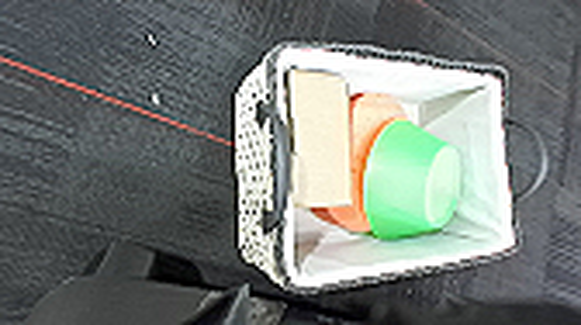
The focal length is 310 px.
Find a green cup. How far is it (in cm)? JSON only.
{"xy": [413, 171], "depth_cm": 45.0}
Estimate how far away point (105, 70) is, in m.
0.440
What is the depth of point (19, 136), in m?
0.397
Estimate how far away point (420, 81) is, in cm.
47.3
